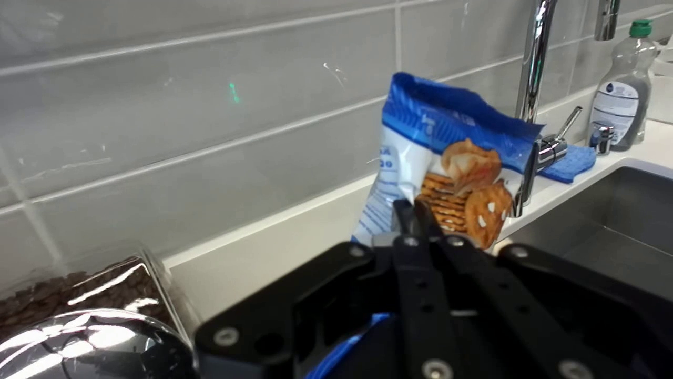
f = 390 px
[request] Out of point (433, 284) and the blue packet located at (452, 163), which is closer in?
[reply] point (433, 284)
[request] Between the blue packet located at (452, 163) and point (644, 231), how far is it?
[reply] 82.8 centimetres
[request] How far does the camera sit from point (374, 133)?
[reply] 51.0 centimetres
